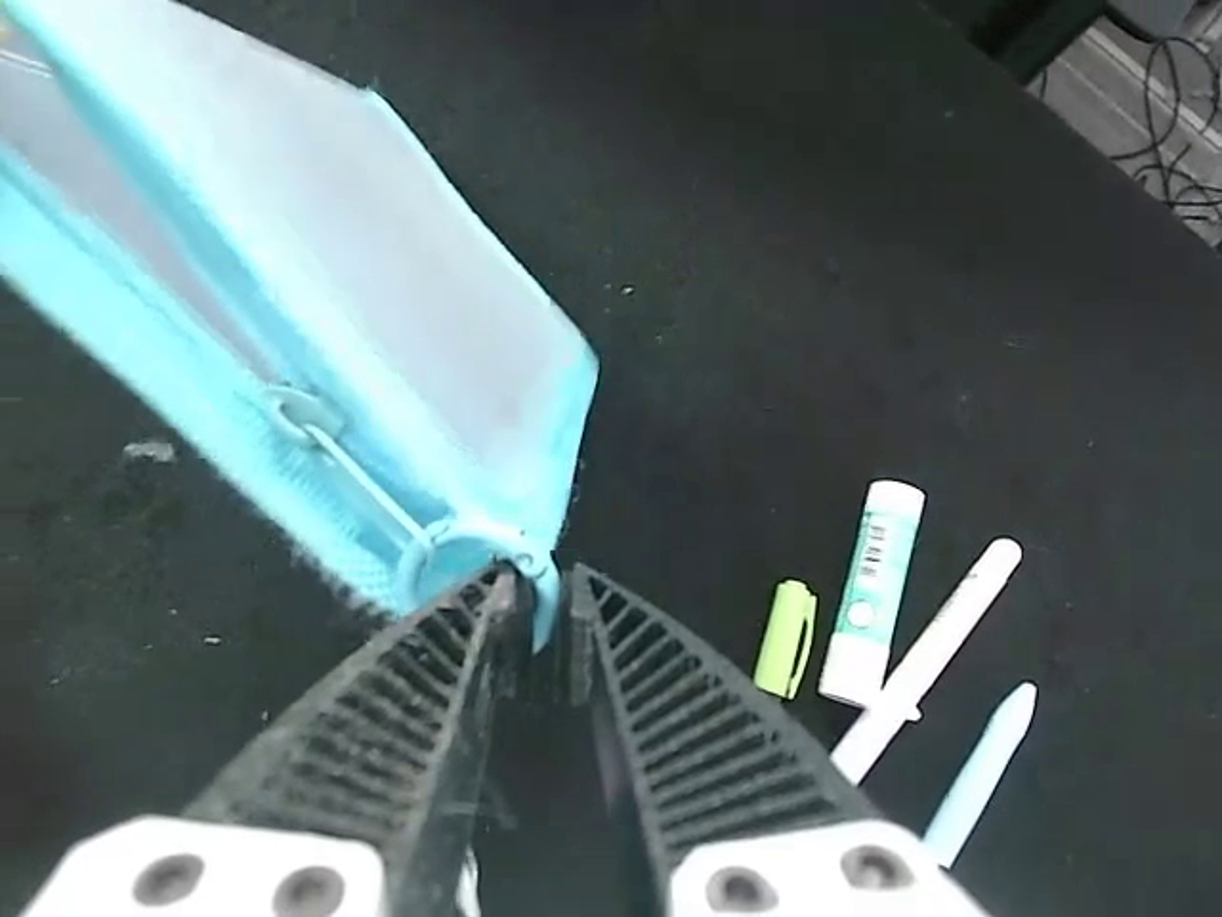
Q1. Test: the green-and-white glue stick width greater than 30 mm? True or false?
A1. False.

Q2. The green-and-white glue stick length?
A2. Around 83 mm.

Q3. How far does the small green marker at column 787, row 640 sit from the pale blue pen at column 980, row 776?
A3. Around 84 mm.

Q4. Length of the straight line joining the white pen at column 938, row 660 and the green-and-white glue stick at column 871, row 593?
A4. Around 34 mm.

